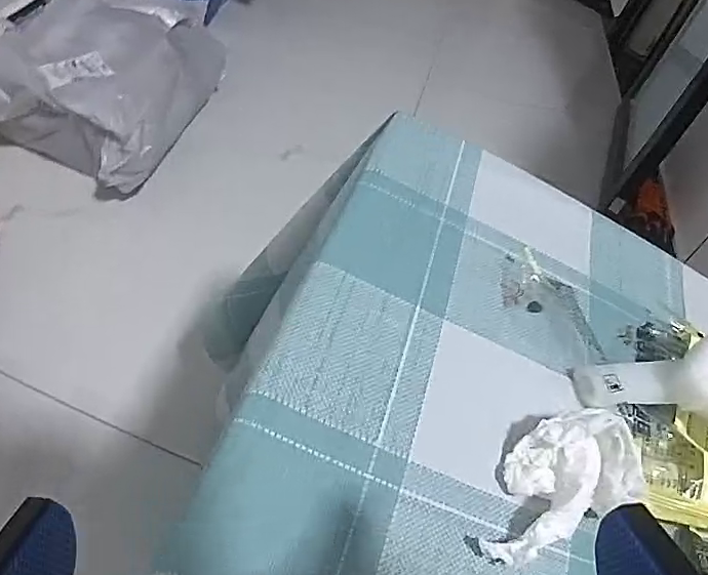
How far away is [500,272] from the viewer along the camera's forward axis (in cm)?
29.2

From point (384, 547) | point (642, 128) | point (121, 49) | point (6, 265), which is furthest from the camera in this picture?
point (642, 128)

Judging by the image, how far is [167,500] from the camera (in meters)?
0.57

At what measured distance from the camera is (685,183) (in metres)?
1.07

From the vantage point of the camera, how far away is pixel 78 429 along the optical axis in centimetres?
58.6

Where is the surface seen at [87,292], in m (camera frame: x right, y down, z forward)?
(-0.308, 0.003, 0.689)

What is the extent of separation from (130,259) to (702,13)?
50.61 inches

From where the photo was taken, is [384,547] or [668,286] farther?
[668,286]

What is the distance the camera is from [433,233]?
0.962 ft

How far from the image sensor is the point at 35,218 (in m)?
0.73

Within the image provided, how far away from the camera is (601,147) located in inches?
52.93

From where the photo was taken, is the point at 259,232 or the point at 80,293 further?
the point at 259,232

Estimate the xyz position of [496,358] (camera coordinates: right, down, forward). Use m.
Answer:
(0.059, 0.029, 0.258)

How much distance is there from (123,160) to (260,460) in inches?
24.63

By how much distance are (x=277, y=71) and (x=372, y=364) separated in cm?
98.3

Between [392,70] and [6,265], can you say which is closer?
[6,265]

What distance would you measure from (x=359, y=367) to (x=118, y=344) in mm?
502

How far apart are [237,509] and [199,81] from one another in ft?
2.68

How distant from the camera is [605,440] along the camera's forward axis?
0.21 metres

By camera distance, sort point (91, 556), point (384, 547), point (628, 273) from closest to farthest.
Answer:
1. point (384, 547)
2. point (628, 273)
3. point (91, 556)

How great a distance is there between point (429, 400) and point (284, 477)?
66mm

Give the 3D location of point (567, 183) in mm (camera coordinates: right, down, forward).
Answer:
(418, -206, 1180)

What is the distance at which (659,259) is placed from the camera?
34.8 centimetres
